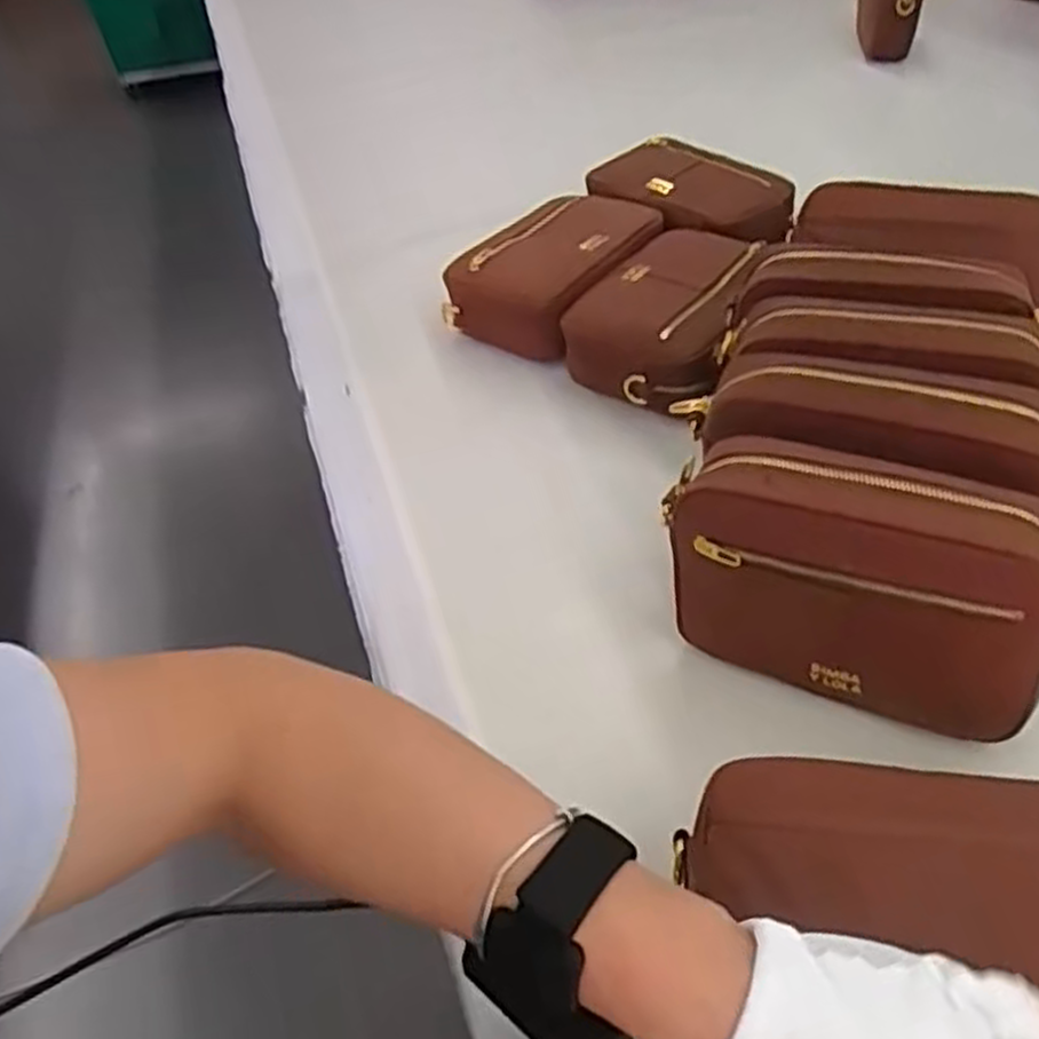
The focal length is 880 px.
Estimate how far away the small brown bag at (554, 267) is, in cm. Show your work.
Edges: (449, 324), (659, 212)
Real size ~ 21.0 cm
Size in pixels = sqrt((659 - 449)**2 + (324 - 212)**2) = 238 px
Depth = focal length * real size / size in pixels = 880 * 21.0 / 238 = 77.6 cm
